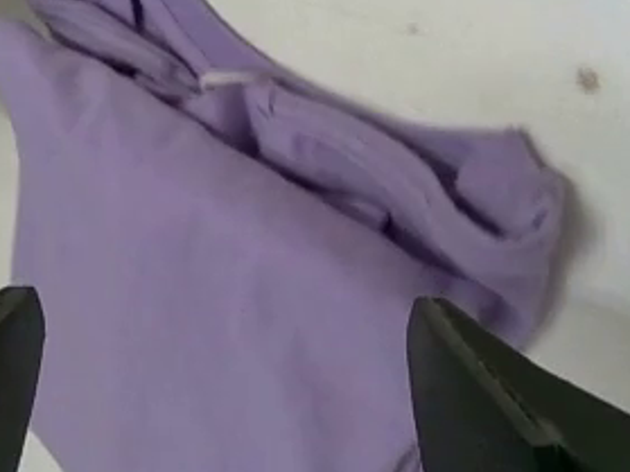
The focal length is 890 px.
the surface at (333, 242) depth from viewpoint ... 285 millimeters
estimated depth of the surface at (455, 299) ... 257 millimeters
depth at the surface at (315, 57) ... 291 millimeters
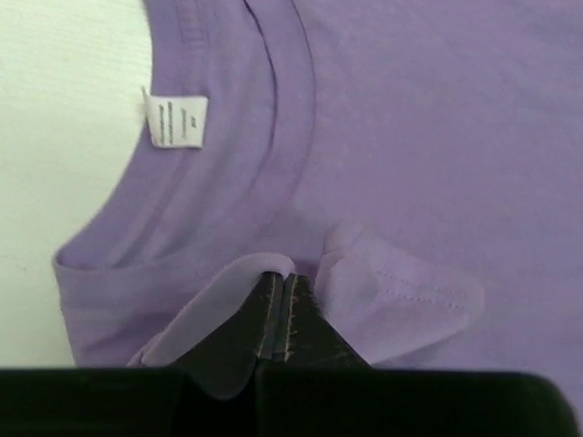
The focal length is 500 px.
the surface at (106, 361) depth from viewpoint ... 249 millimeters
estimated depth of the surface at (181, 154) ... 249 millimeters
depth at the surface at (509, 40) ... 268 millimeters
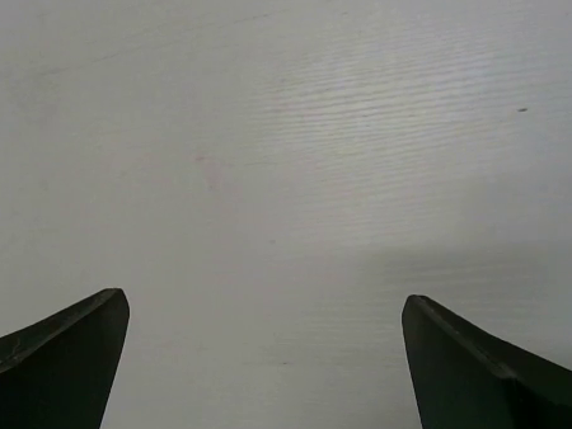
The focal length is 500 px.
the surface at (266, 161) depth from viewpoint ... 330 millimeters
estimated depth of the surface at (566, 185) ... 267 millimeters
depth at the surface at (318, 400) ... 314 millimeters
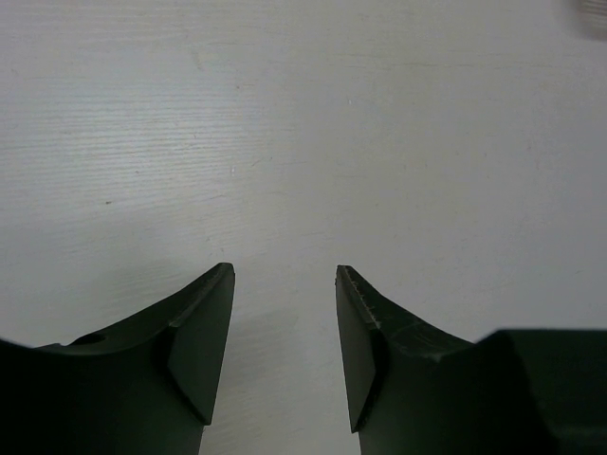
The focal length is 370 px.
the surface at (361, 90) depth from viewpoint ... 299 millimeters
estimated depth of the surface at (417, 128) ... 320 millimeters
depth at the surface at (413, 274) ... 311 millimeters
